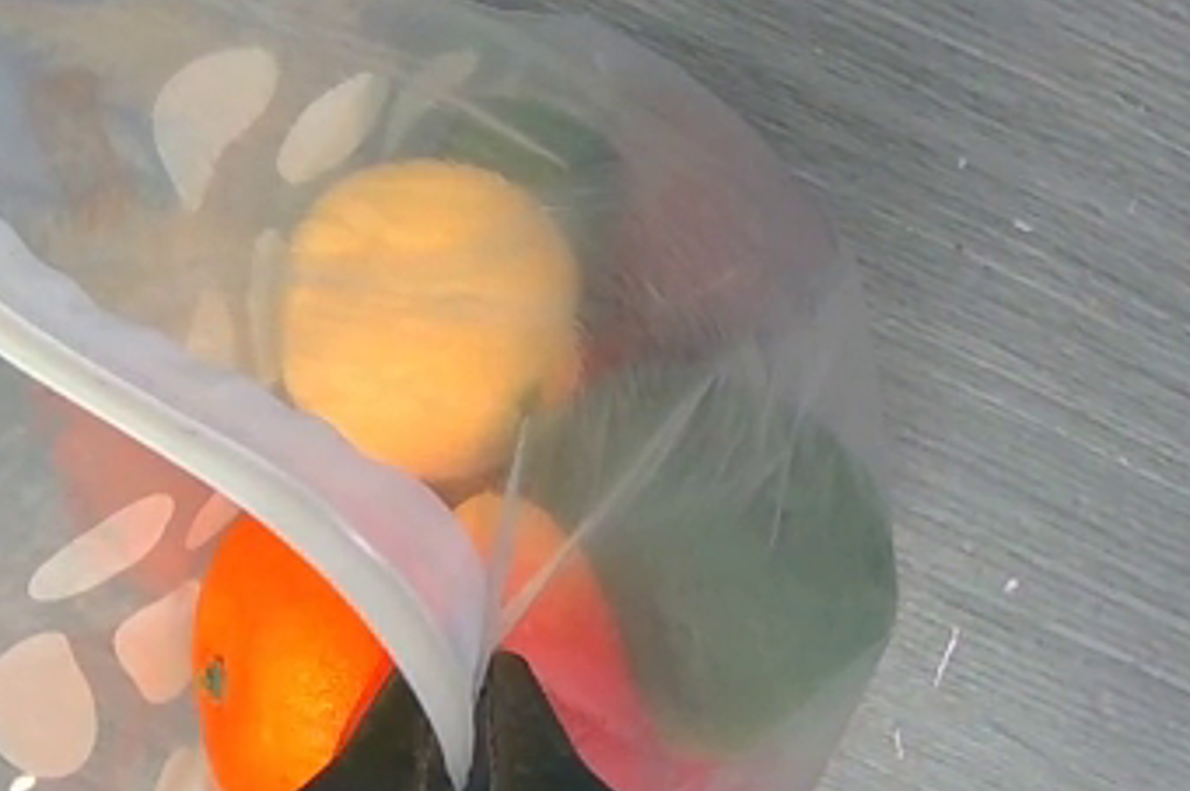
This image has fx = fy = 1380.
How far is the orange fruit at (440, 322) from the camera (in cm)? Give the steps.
Actual size ≈ 7.0 cm
Edge pixels: (281, 322), (575, 322)
Size in the image = 575 - 281 = 294 px
Distance = focal length * actual size / size in the image = 1380 * 7.0 / 294 = 32.9 cm
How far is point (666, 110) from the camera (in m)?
0.342
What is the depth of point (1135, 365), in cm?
34.3
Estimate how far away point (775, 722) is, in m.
0.355
